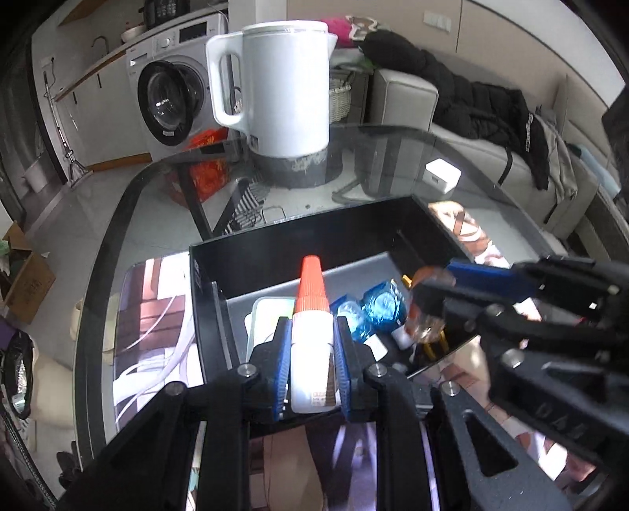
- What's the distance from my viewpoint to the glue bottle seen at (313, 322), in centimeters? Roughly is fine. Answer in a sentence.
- The range from the camera to the glue bottle seen at (313, 322) is 11 centimeters.
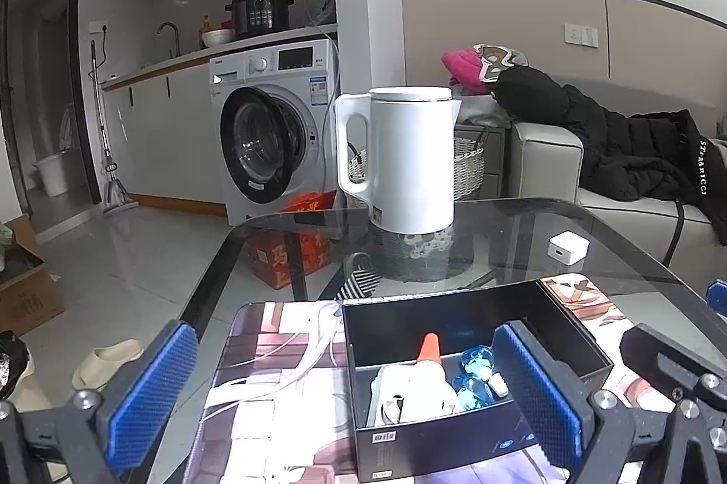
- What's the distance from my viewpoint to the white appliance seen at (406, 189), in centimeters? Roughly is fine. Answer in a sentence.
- The range from the camera to the white appliance seen at (406, 189) is 54 centimeters.
